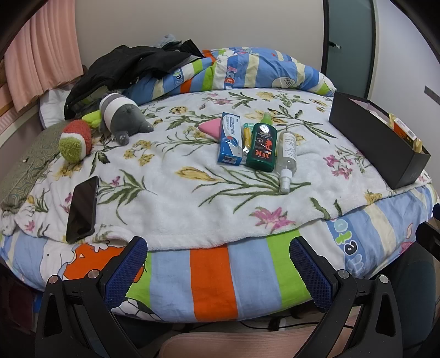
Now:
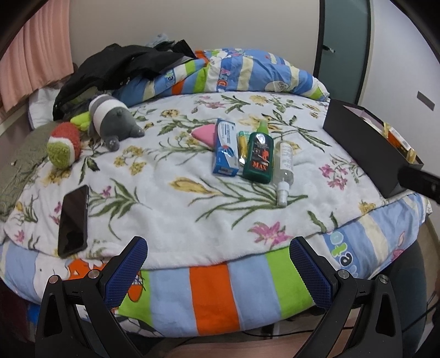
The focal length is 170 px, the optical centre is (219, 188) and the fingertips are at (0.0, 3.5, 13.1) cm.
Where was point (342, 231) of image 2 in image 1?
[346, 219]
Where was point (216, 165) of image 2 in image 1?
[220, 154]
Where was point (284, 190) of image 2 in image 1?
[286, 177]
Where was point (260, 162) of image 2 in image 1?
[263, 151]
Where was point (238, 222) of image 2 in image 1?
[239, 207]
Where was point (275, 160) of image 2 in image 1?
[278, 150]
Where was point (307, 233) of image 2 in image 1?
[309, 219]
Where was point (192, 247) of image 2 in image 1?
[193, 230]
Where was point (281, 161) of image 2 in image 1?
[283, 149]
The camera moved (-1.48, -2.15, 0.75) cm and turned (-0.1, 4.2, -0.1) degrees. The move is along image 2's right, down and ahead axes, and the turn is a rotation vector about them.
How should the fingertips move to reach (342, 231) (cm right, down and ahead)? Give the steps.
Same point in image 1: (346, 219)
Lens distortion: large, but it has little effect on this depth
With the camera's turn undone = (346, 219) rotated by (0.1, -4.2, 0.1) degrees = (327, 217)
Disparity in x = 327 - 342 = -15 px
Pixels from centre = 327 - 219 = 108 px
Depth = (focal length * move right - pixels from centre * move ahead) / disparity = (170 * (-1.48) - 108 * 0.75) / (-15) = (-251.6 - 81) / (-15) = -332.6 / (-15) = 22.2 cm
Right of the camera: about 20.5 cm
Down from the camera: about 7.1 cm
Offset = (right, down, depth) - fingertips = (20.5, 7.1, 22.2) - (0.0, 3.5, 13.1) = (20.5, 3.6, 9.1) cm
Is that point where the fingertips would close? no
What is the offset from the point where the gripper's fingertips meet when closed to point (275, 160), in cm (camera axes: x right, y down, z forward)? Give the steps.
Same point in image 1: (278, 150)
Lens distortion: too large to triangulate
Depth by eye: about 30.3 cm
Right of the camera: about 10.6 cm
Down from the camera: about -5.1 cm
Offset = (right, down, depth) - fingertips = (10.6, -5.1, 30.3) - (0.0, 3.5, 13.1) = (10.6, -8.6, 17.2) cm
Is that point where the fingertips would close? no
